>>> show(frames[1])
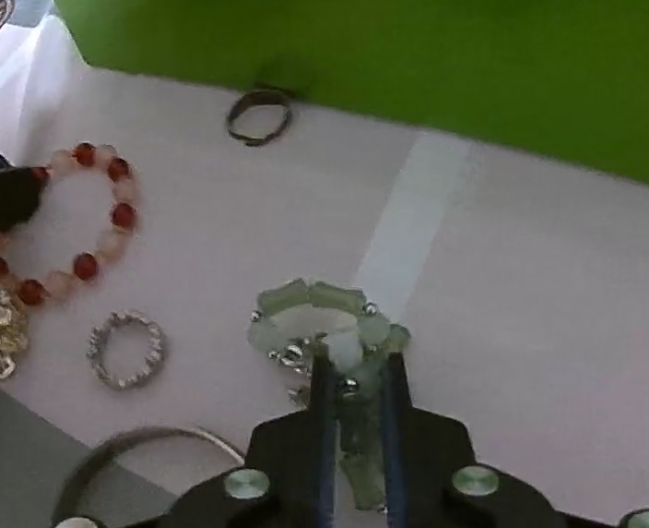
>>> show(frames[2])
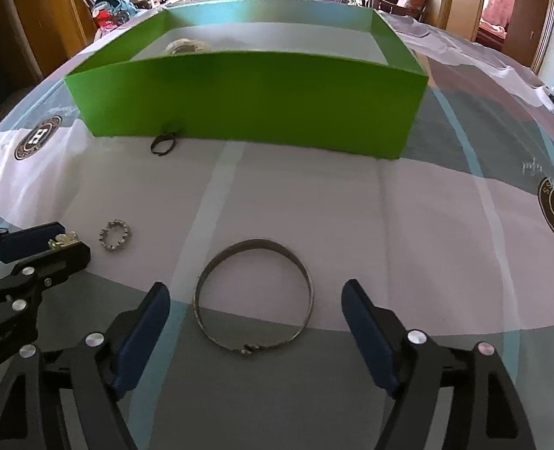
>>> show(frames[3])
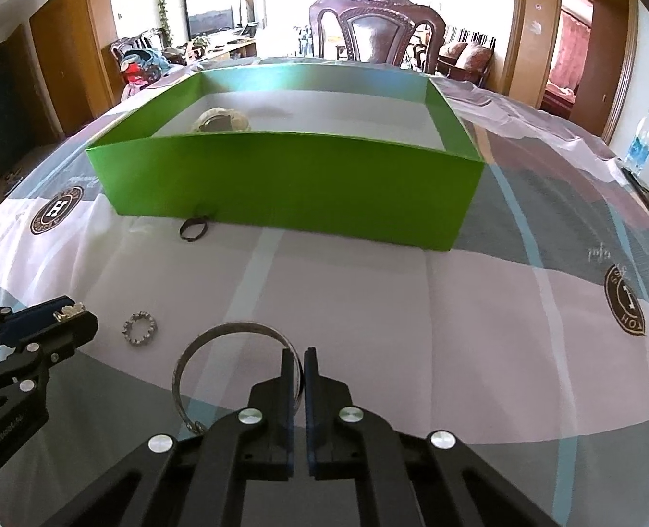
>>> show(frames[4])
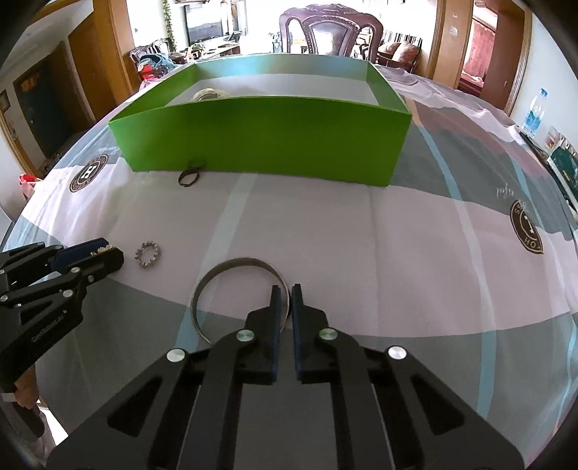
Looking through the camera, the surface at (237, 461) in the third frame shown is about 0.058 m away.
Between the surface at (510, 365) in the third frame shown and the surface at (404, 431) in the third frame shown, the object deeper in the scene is the surface at (510, 365) in the third frame shown.
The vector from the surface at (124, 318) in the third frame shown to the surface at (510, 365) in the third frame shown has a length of 0.238 m.
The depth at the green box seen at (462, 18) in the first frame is 0.127 m.
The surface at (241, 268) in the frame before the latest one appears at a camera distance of 0.181 m.
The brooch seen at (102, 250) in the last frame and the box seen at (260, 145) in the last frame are 0.151 m apart.
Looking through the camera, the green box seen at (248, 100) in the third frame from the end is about 0.160 m away.
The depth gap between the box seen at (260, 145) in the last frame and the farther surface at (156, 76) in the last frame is 1.765 m.
